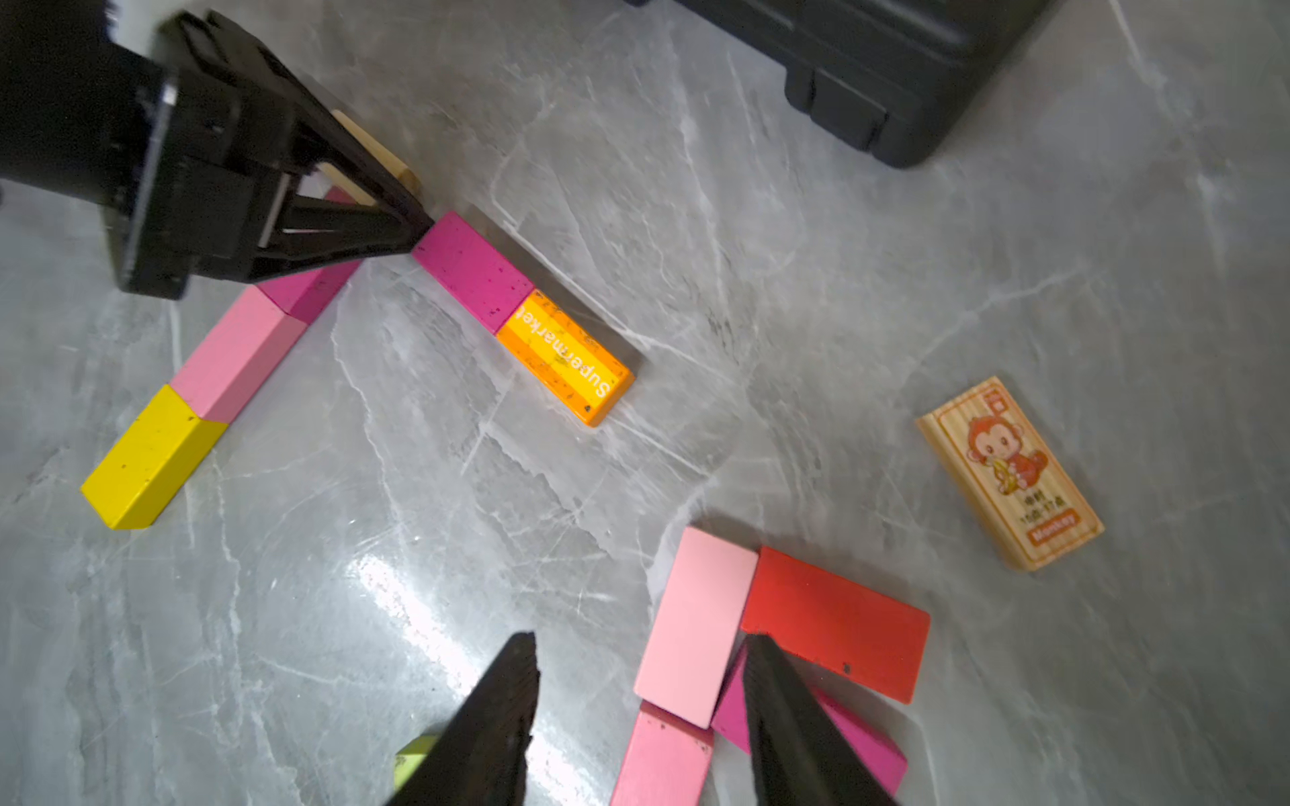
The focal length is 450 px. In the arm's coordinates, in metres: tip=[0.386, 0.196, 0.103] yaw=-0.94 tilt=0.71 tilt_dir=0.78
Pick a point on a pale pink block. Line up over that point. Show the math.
Pale pink block: at (691, 614)
Spot straight below the gripper: (669, 598)
Gap right in the image ~ 0.009 m
Gap up in the image ~ -0.005 m
Image right, in the arm's axes = (cos(yaw), sin(yaw)) = (cos(-0.94), sin(-0.94)) = (0.590, -0.808)
Image up, in the arm's axes = (-sin(yaw), cos(yaw)) = (0.808, 0.590)
Move = gap right * image right + gap up * image up = 0.009 * (0.590, -0.808) + (-0.005) * (0.808, 0.590) = (0.001, -0.010) m
New position = tip + move = (0.386, 0.196) + (0.001, -0.010) = (0.387, 0.186) m
Length of the move = sqrt(0.001**2 + (-0.010)**2) = 0.010 m
Lined up before the move (within 0.02 m)? 0.010 < 0.02, so yes
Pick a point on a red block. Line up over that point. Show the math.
Red block: at (838, 620)
Spot straight below the gripper: (669, 598)
Gap right in the image ~ 0.061 m
Gap up in the image ~ -0.005 m
Image right, in the arm's axes = (cos(yaw), sin(yaw)) = (cos(-0.94), sin(-0.94)) = (0.590, -0.808)
Image up, in the arm's axes = (-sin(yaw), cos(yaw)) = (0.808, 0.590)
Move = gap right * image right + gap up * image up = 0.061 * (0.590, -0.808) + (-0.005) * (0.808, 0.590) = (0.032, -0.052) m
New position = tip + move = (0.386, 0.196) + (0.032, -0.052) = (0.418, 0.144) m
Length of the move = sqrt(0.032**2 + (-0.052)**2) = 0.061 m
Lined up before the move (within 0.02 m)? 0.061 >= 0.02, so no
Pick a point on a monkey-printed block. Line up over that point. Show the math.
Monkey-printed block: at (1013, 473)
Spot straight below the gripper: (669, 598)
Gap right in the image ~ 0.125 m
Gap up in the image ~ 0.044 m
Image right, in the arm's axes = (cos(yaw), sin(yaw)) = (cos(-0.94), sin(-0.94)) = (0.590, -0.808)
Image up, in the arm's axes = (-sin(yaw), cos(yaw)) = (0.808, 0.590)
Move = gap right * image right + gap up * image up = 0.125 * (0.590, -0.808) + 0.044 * (0.808, 0.590) = (0.109, -0.075) m
New position = tip + move = (0.386, 0.196) + (0.109, -0.075) = (0.495, 0.121) m
Length of the move = sqrt(0.109**2 + (-0.075)**2) = 0.132 m
Lined up before the move (within 0.02 m)? 0.132 >= 0.02, so no
